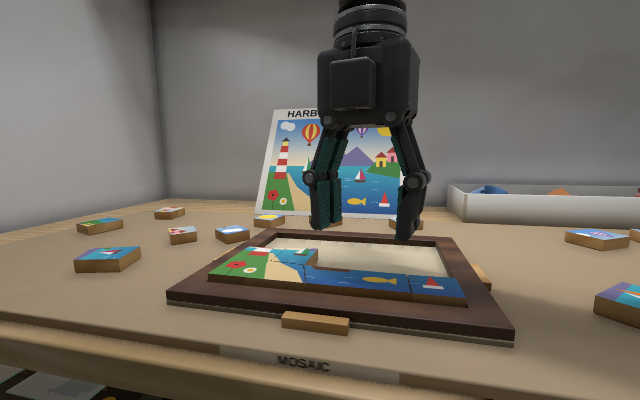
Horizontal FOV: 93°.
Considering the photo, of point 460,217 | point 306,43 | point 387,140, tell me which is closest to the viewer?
point 460,217

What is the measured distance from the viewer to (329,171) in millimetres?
310

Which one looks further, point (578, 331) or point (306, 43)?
point (306, 43)

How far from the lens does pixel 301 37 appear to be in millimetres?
802

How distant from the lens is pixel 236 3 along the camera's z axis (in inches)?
32.61

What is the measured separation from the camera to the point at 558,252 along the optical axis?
392 millimetres

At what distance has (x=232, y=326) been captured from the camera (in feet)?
0.755

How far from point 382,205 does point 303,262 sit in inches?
14.01

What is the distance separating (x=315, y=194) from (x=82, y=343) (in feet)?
0.704

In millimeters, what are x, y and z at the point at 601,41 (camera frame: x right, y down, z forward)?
(610, -343, 659)

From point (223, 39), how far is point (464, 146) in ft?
2.332

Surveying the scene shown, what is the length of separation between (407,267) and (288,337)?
167mm

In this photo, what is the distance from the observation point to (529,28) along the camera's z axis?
0.685 metres

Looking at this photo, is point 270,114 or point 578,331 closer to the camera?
point 578,331

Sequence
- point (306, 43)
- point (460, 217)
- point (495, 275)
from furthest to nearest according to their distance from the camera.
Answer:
1. point (306, 43)
2. point (460, 217)
3. point (495, 275)

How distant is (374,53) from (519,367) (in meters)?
0.236

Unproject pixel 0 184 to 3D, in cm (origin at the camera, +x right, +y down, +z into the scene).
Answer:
(-58.9, -2.9, 56.1)

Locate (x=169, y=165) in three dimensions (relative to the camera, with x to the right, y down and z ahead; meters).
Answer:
(-0.473, -0.108, 0.955)

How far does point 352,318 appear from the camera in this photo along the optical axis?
0.737ft

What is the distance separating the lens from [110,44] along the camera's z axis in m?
0.769

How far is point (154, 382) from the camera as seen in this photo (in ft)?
0.685

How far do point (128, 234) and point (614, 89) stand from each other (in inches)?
40.04

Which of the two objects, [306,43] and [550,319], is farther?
[306,43]
